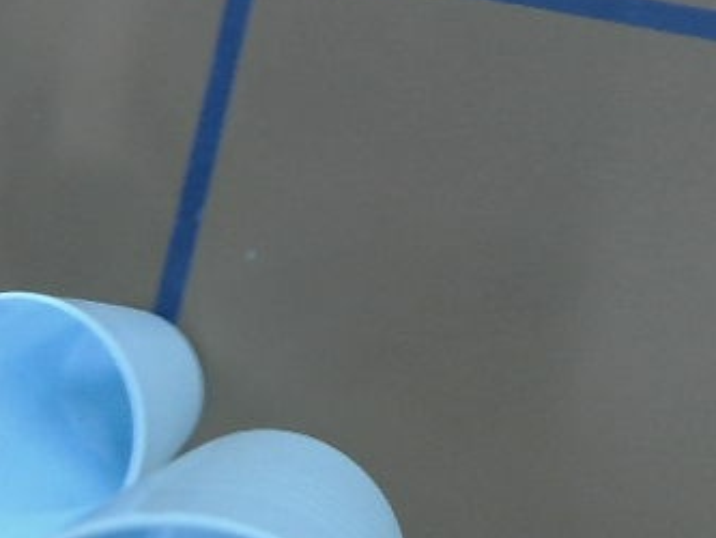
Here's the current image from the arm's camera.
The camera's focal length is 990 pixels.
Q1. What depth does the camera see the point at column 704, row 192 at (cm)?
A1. 33.1 cm

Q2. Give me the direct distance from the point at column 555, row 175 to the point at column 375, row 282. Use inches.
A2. 2.9 in

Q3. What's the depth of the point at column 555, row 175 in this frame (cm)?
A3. 33.9 cm

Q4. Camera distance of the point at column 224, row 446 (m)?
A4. 0.227 m

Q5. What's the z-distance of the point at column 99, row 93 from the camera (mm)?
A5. 366 mm

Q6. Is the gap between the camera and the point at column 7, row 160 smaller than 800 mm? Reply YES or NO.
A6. YES

